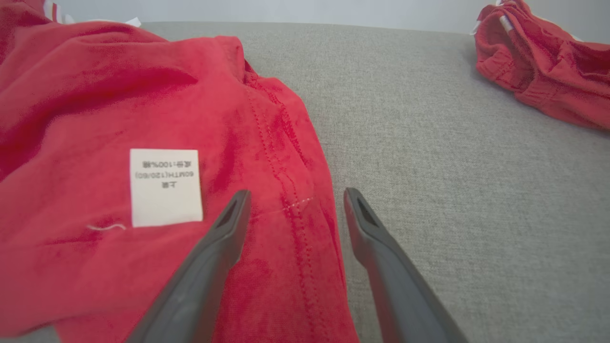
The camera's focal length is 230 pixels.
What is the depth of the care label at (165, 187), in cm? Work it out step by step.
Physical span ≈ 3.3 cm
Opposite edges: (164, 149), (167, 224)
Apparent span = √((167 − 164)² + (224 − 149)²) = 75 px
Depth = focal length × physical span / apparent span = 230 × 3.3 / 75 = 10.1 cm
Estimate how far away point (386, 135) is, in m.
0.158
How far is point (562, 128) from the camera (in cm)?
16.7
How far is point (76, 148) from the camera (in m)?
0.107
